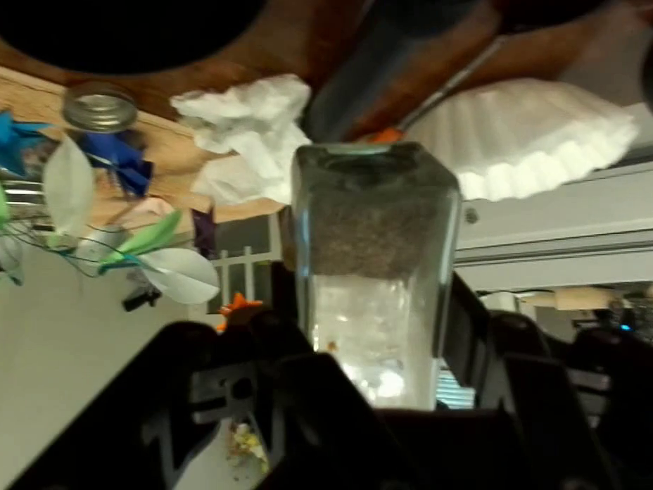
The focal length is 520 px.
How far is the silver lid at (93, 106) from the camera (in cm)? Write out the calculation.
True size ≈ 4.3 cm
Endpoints: (63, 104), (137, 109)
Size in the image = √((137 - 63)² + (109 - 104)²) = 74 px
Distance = focal length · true size / size in the image = 520 · 4.3 / 74 = 30.2 cm
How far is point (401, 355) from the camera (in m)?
0.147
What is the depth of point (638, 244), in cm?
106.5
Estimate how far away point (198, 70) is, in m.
0.298
